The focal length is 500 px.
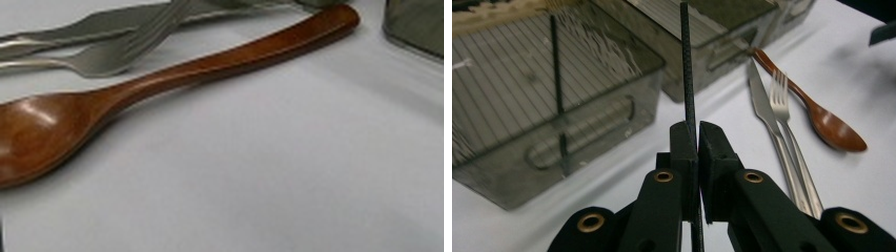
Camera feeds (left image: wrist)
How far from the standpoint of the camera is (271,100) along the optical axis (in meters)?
0.194

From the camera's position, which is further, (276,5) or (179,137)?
(276,5)

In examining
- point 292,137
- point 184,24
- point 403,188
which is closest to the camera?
point 403,188

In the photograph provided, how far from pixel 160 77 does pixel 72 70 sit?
0.048 m

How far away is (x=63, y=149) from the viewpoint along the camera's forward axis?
0.177 m

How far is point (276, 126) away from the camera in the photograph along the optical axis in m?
0.185

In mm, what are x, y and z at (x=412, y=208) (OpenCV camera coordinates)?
(57, 25, 154)

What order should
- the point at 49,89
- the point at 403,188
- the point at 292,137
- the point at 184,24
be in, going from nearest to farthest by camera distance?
the point at 403,188 → the point at 292,137 → the point at 49,89 → the point at 184,24

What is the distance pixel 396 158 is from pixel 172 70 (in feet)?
0.291

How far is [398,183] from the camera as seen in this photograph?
0.161 metres

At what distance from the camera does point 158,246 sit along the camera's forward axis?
6.05 inches

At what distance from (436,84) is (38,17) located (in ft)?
0.616

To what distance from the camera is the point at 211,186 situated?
0.168 m

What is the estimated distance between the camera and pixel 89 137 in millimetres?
183

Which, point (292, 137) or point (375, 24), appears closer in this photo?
point (292, 137)

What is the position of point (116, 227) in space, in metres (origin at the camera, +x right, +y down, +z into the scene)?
(-0.034, 0.033, 0.160)

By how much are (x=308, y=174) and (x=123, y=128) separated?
0.073 m

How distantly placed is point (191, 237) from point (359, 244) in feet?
0.166

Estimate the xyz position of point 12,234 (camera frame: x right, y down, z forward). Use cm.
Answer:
(-7.0, 3.6, 16.2)

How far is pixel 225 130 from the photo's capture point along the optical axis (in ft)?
0.609

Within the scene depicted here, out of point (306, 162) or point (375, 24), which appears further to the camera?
point (375, 24)

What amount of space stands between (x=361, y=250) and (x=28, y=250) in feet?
0.341

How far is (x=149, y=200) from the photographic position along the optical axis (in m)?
0.167
